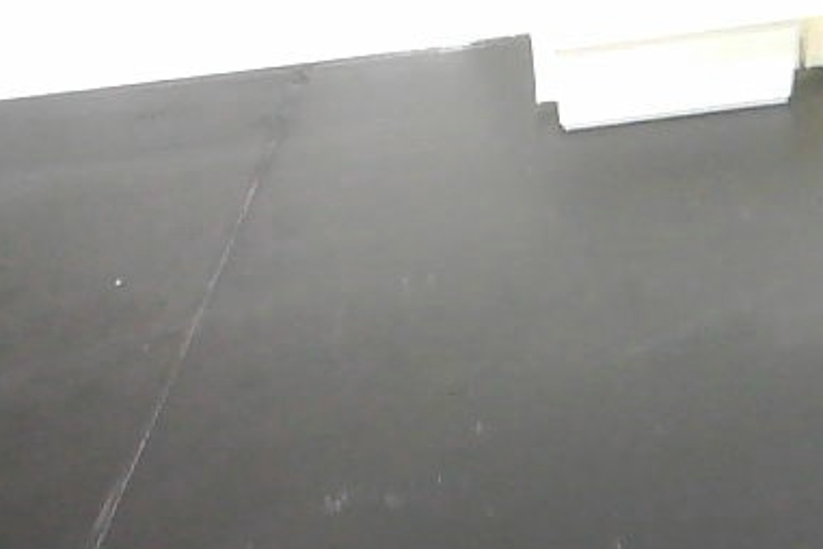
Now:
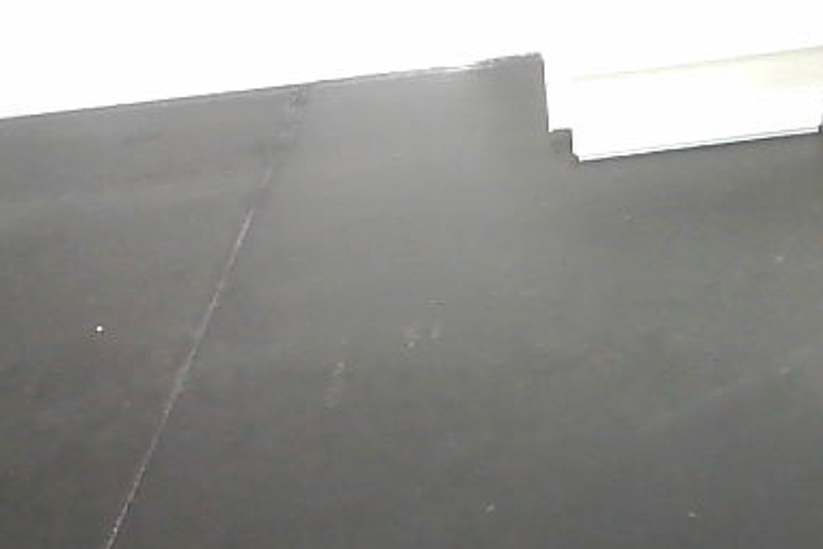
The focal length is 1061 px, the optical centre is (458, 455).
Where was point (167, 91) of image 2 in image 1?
[174, 71]
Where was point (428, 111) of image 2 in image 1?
[423, 87]
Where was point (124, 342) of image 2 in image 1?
[140, 293]
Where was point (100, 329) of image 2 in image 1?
[119, 282]
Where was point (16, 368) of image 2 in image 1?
[40, 317]
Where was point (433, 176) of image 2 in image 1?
[427, 145]
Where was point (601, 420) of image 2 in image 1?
[580, 353]
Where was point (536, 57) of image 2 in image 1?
[525, 38]
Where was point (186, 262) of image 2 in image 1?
[197, 224]
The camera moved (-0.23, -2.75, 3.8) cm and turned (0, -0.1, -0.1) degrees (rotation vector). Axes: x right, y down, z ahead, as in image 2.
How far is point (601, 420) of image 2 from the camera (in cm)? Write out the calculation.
Match in image 1: (580, 353)
Lens distortion: small
Without the rotation = (580, 353) rotated by (0, 0.1, 0.1) degrees = (582, 353)
Parallax in y = 353 - 420 = -67 px
Pixels from centre = 353 - 455 = -102 px
Depth = (focal length * move down - pixels from centre * move ahead) / parallax = (1061 * (-2.75) - (-102) * 3.8) / (-67) = (-2917.75 - (-387.6)) / (-67) = -2530.15 / (-67) = 37.8 cm
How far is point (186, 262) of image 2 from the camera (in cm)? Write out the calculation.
Match in image 1: (197, 224)
Lens distortion: small
Without the rotation = (197, 224) rotated by (0, 0.1, 0.1) degrees = (199, 224)
Parallax in y = 224 - 262 = -38 px
Pixels from centre = 224 - 455 = -231 px
Depth = (focal length * move down - pixels from centre * move ahead) / parallax = (1061 * (-2.75) - (-231) * 3.8) / (-38) = (-2917.75 - (-877.8)) / (-38) = -2039.95 / (-38) = 53.7 cm
